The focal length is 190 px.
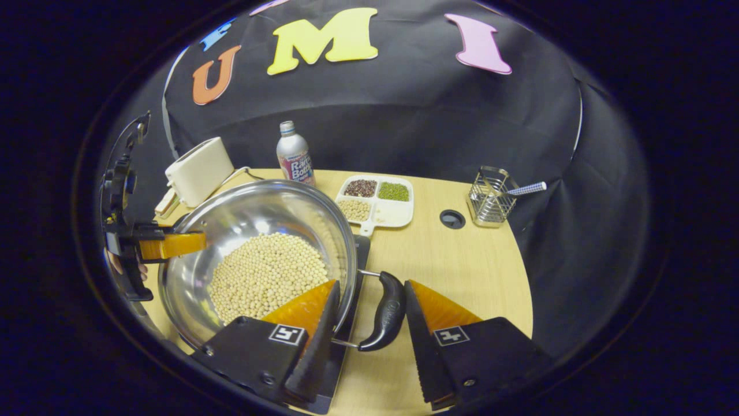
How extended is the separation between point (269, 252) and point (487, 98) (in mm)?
625

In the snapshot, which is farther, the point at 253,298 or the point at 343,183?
the point at 343,183

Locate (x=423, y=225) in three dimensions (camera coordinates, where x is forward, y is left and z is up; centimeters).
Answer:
(32.9, -9.6, -2.7)

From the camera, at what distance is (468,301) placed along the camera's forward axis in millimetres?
210

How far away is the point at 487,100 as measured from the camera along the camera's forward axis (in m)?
0.345

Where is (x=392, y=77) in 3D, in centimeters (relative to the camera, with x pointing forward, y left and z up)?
(36.2, -5.8, 40.1)

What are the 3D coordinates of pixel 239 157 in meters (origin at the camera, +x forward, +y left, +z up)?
(0.609, 0.558, 0.261)

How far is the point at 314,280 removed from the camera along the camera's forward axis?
7.10 inches

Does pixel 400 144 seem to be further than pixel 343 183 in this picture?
Yes

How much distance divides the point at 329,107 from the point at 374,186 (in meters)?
0.310

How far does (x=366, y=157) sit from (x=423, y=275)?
0.441 m

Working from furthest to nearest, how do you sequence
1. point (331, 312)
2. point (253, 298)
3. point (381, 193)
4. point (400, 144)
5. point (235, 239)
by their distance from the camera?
point (400, 144)
point (381, 193)
point (235, 239)
point (253, 298)
point (331, 312)

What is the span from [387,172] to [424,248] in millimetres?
372

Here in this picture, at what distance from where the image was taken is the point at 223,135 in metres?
0.516

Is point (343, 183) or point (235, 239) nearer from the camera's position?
point (235, 239)

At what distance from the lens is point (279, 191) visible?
219mm

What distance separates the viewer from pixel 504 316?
176 mm

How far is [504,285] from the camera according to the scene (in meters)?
0.219

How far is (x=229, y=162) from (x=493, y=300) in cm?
82.0

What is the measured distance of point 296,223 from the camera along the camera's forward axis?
0.734 ft

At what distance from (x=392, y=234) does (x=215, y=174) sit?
0.580 meters

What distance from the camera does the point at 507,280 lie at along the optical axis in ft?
0.735

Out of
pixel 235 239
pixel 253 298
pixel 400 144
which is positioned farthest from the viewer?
pixel 400 144
